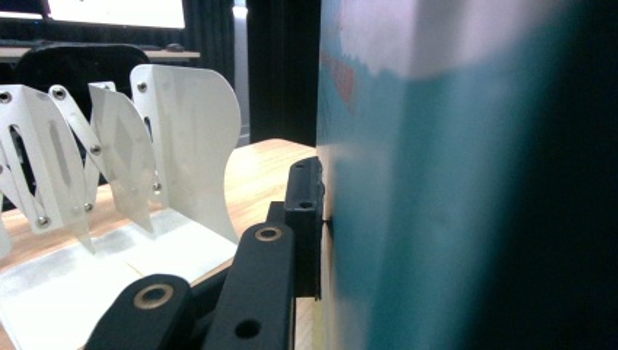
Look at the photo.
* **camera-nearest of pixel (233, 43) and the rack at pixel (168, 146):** The rack at pixel (168, 146).
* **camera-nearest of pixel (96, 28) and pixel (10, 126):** Pixel (10, 126).
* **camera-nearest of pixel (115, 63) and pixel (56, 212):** Pixel (56, 212).
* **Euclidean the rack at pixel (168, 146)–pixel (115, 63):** 95.5 centimeters.
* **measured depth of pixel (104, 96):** 28.2 centimeters.
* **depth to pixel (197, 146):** 32.4 centimeters.
